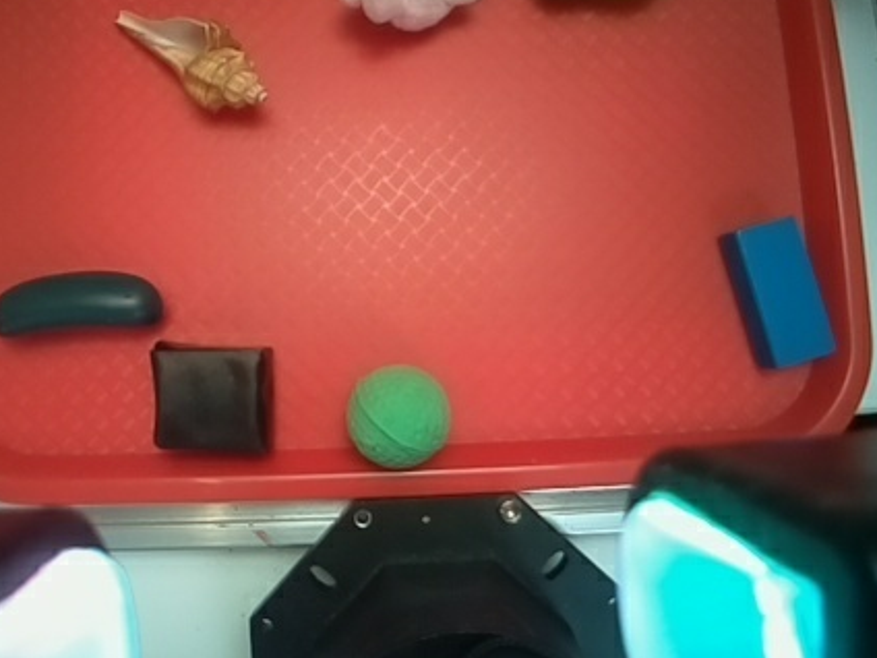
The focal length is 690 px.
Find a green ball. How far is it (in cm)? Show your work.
Location: (402, 416)
Endpoints: (348, 417), (449, 417)
Size in the image = 449 − 348 = 101 px
Real size ≈ 3.8 cm
Distance = focal length × real size ÷ size in the image = 690 × 3.8 ÷ 101 = 26.0 cm
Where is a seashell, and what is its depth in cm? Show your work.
Location: (197, 56)
Endpoints: (175, 73), (222, 26)
Size in the image = √((222 − 175)² + (73 − 26)²) = 66 px
Real size ≈ 2.7 cm
Distance = focal length × real size ÷ size in the image = 690 × 2.7 ÷ 66 = 28.2 cm
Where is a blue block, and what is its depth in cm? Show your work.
Location: (780, 292)
Endpoints: (757, 226), (800, 364)
Size in the image = √((800 − 757)² + (364 − 226)²) = 145 px
Real size ≈ 6.0 cm
Distance = focal length × real size ÷ size in the image = 690 × 6.0 ÷ 145 = 28.6 cm
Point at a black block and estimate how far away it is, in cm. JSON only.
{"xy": [212, 396], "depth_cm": 26.5}
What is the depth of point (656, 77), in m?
0.298
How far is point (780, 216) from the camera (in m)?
0.294
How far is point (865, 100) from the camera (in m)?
0.309
